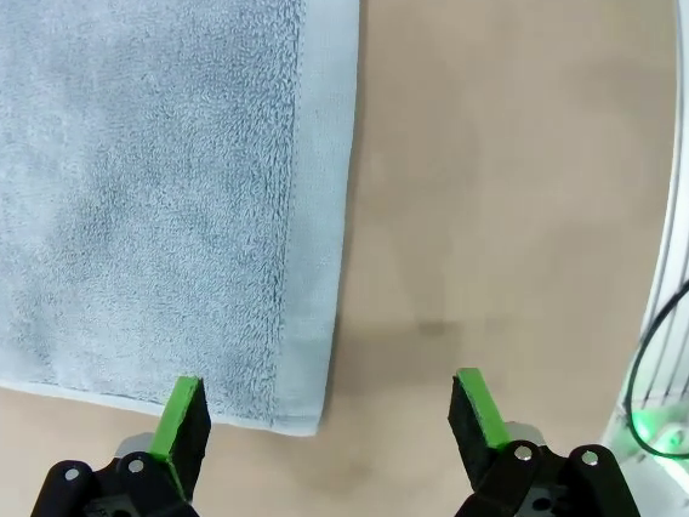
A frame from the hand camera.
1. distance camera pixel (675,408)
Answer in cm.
34.2 centimeters.
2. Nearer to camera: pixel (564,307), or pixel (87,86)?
Pixel (87,86).
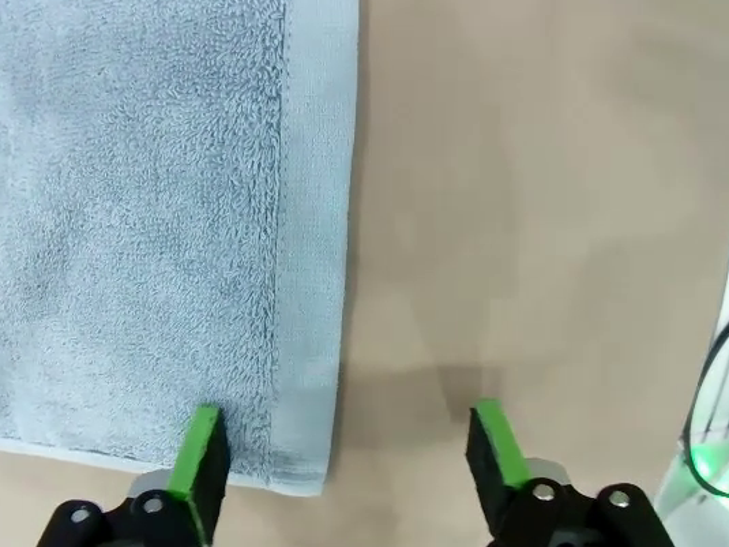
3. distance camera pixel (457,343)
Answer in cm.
14.5 centimeters.
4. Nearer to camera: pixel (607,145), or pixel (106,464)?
Pixel (607,145).
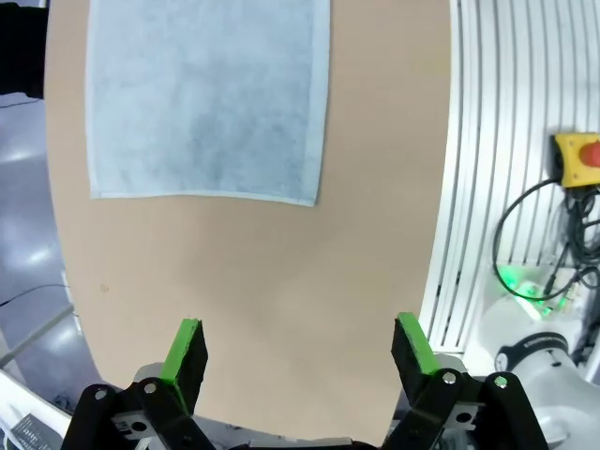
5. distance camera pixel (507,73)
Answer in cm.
40.5 centimeters.
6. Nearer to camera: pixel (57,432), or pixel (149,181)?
Pixel (149,181).
